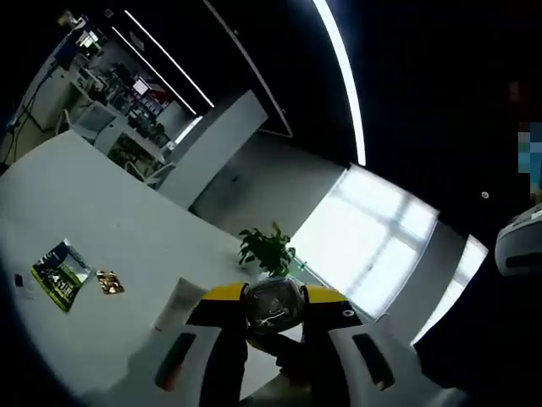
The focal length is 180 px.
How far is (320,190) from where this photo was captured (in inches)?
113.15

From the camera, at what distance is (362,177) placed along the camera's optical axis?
2673 millimetres

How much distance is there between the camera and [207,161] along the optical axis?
9.624 ft

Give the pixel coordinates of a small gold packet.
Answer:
(107, 281)

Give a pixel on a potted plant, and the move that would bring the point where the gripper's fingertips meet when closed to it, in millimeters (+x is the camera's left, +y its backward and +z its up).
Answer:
(268, 248), offset (35, -939, -219)

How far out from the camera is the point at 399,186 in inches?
89.81

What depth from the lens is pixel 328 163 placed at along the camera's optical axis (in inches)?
120.23

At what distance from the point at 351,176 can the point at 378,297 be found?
75.36 inches

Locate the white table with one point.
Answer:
[76, 211]

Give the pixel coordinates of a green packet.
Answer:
(58, 271)

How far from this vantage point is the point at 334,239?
2.448 metres

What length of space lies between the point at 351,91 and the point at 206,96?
4.265 m

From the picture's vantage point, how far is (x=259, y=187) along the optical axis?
3.353m

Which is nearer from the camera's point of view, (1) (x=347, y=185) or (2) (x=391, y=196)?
(2) (x=391, y=196)

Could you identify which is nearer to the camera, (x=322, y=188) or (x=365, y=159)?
(x=365, y=159)

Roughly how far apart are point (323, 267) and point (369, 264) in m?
0.650

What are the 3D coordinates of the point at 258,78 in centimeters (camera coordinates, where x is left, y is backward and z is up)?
(25.5, -242.1, 205.1)

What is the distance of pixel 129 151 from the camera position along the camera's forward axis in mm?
2665

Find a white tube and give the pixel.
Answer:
[174,303]

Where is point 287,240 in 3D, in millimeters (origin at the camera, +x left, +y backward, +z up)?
(-90, -1206, -252)

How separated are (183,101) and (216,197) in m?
3.776

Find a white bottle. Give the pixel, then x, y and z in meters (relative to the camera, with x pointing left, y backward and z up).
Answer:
(273, 310), at (0.000, -0.089, -0.061)

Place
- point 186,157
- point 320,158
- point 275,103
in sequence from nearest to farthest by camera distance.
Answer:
point 186,157
point 275,103
point 320,158
